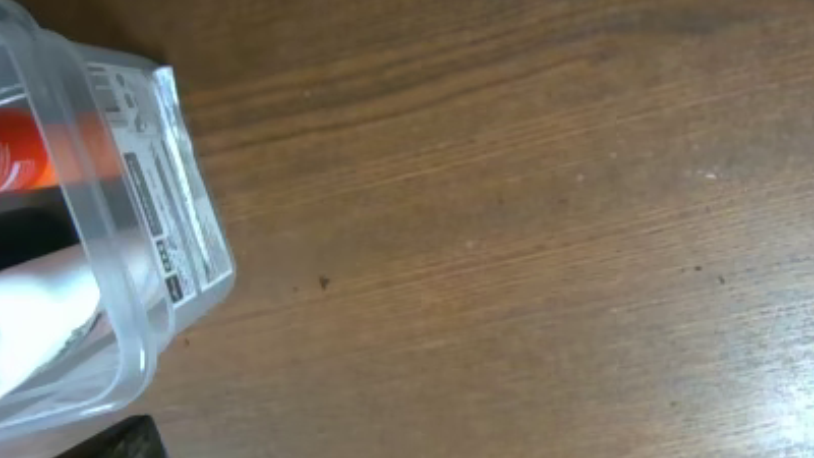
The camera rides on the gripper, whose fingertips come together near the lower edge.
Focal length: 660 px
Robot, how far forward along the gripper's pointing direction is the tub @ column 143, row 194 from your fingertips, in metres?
Something like 0.142 metres.
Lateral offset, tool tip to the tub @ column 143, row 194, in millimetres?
120 millimetres left, more or less.
